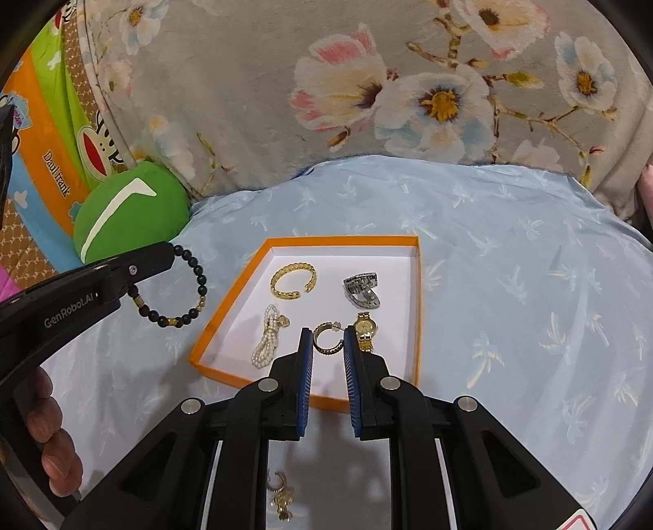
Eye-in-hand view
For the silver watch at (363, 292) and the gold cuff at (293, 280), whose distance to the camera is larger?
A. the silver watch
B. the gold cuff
B

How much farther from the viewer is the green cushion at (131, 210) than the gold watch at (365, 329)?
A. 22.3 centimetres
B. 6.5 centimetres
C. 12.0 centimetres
A

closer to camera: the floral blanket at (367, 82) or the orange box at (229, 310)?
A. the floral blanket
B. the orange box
B

